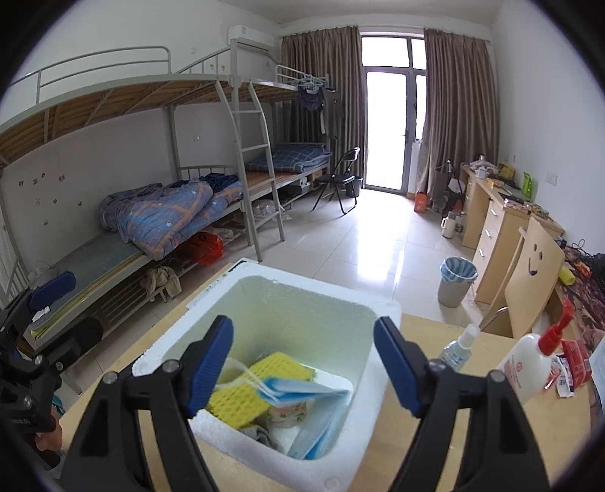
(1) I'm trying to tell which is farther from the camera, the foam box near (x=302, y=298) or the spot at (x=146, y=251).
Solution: Probably the spot at (x=146, y=251).
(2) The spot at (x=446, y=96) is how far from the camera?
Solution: It's 210.4 centimeters away.
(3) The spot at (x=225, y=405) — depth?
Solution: 18.7 centimeters, roughly.
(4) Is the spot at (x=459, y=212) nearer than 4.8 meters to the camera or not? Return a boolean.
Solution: true
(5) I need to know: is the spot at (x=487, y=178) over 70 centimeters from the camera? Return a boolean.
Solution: true
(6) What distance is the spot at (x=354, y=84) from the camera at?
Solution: Roughly 265.2 centimeters from the viewpoint.
